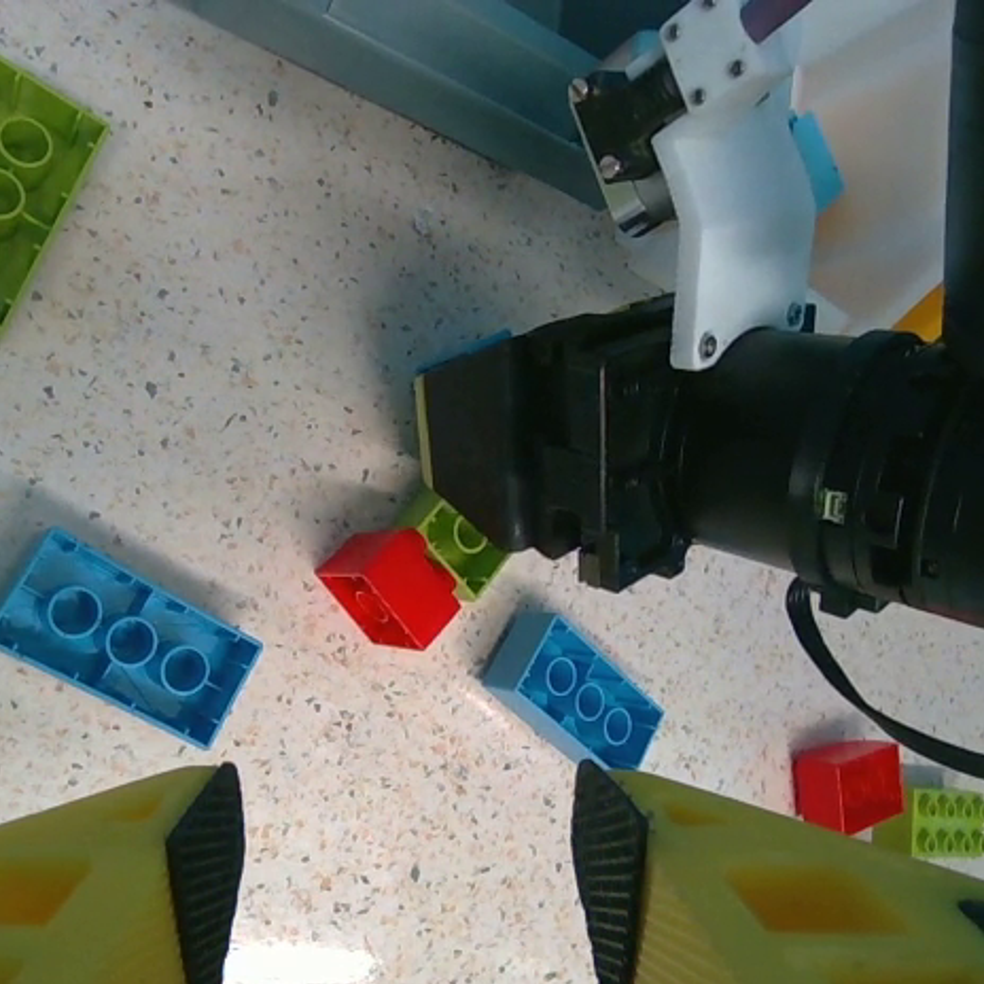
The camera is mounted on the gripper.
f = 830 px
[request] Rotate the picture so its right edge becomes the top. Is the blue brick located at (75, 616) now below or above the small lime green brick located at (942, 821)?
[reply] below
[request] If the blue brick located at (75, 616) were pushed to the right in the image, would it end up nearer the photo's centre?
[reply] yes
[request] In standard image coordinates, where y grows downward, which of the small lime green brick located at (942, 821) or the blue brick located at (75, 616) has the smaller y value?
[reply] the blue brick
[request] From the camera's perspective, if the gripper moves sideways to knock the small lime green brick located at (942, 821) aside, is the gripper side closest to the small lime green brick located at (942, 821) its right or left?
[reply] right
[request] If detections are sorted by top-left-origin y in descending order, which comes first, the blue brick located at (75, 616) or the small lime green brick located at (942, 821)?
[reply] the small lime green brick
